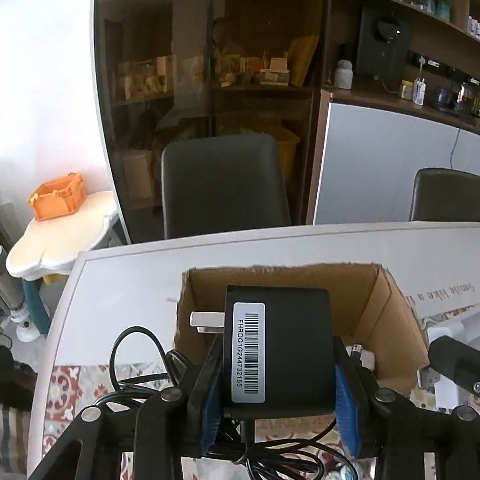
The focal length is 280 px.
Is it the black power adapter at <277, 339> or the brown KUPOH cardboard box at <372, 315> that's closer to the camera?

Of the black power adapter at <277, 339> and the brown KUPOH cardboard box at <372, 315>, the camera is closer to the black power adapter.

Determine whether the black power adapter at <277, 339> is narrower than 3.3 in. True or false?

True.

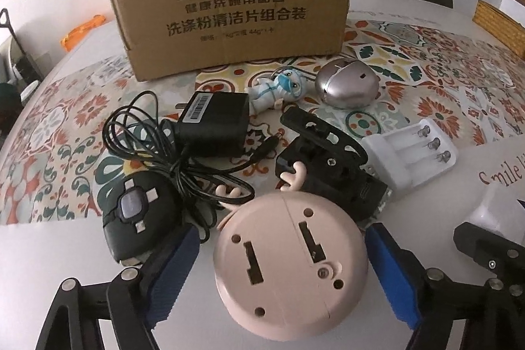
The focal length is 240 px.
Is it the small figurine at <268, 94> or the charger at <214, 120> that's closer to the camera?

Of the small figurine at <268, 94> and the charger at <214, 120>, the camera is closer to the charger.

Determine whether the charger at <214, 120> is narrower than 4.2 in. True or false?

True.

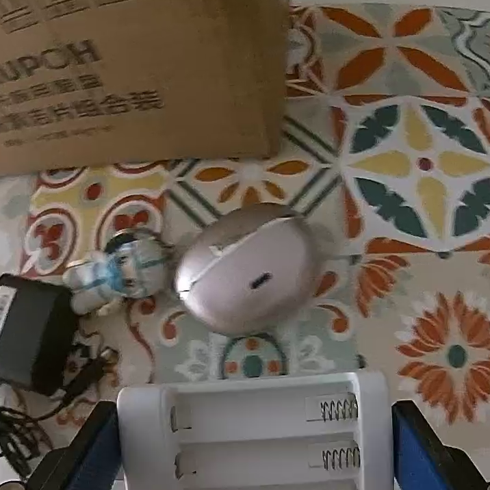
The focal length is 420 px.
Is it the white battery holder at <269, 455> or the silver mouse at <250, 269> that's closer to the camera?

Of the white battery holder at <269, 455> and the silver mouse at <250, 269>, the camera is closer to the white battery holder.

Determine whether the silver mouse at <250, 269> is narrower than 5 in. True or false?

True.

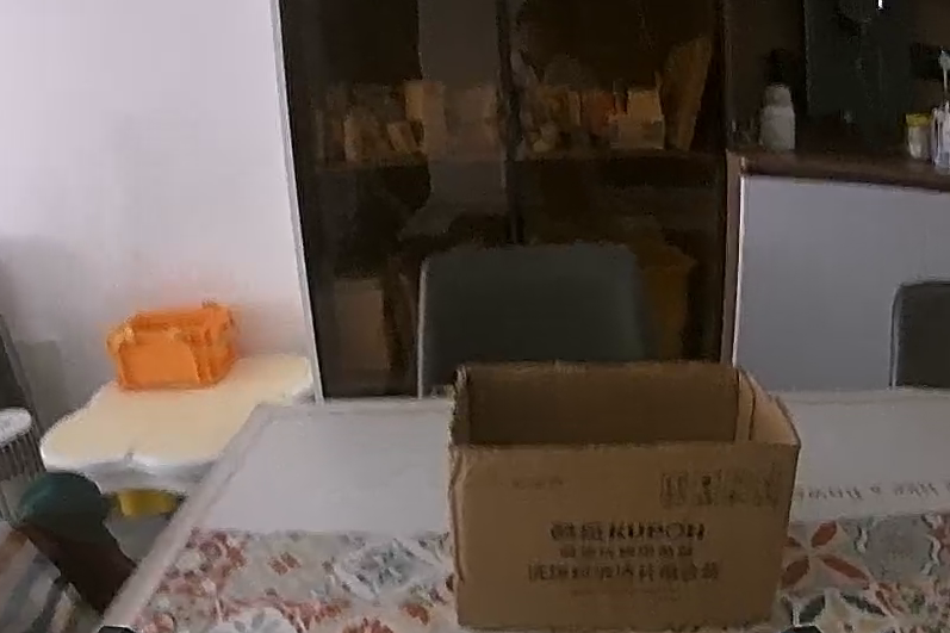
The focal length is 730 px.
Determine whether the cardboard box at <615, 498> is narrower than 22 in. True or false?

True.

